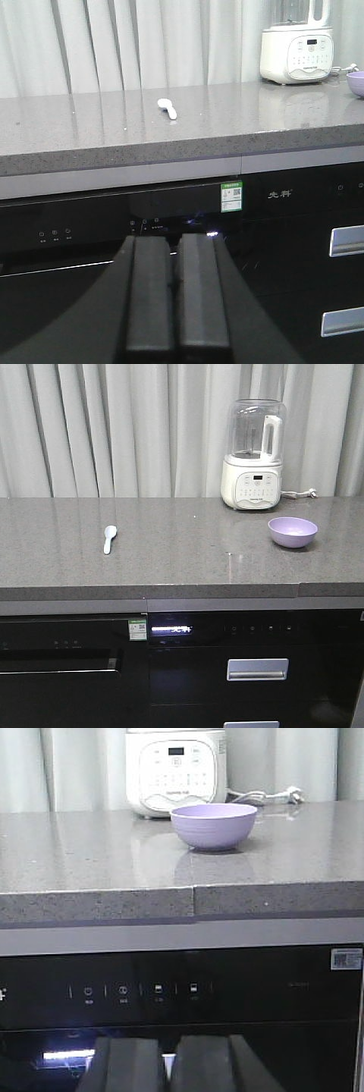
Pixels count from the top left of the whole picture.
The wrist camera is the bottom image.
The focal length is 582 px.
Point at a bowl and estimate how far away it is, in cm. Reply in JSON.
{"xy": [215, 826], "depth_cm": 84.3}
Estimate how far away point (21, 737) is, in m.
1.279
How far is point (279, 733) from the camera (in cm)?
128.6
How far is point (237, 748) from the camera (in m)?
1.284
